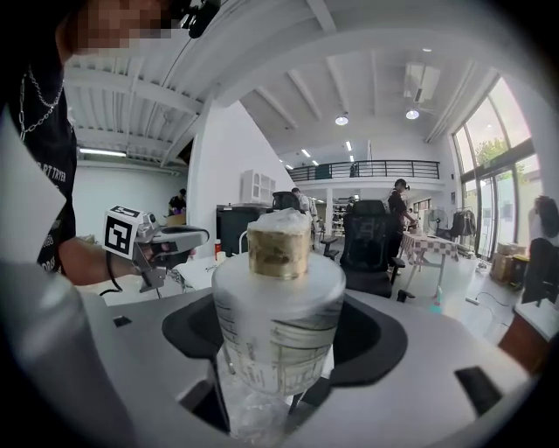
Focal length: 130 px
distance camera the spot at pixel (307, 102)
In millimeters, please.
Approximately 4540mm.

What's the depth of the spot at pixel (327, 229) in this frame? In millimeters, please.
Approximately 6287mm.

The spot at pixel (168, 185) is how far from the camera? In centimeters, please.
Approximately 365.3cm.

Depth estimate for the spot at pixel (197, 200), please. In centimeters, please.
Approximately 128.9cm.

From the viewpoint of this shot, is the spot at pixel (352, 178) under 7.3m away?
Yes.

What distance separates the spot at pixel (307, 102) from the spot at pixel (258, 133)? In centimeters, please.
Approximately 362.9cm.

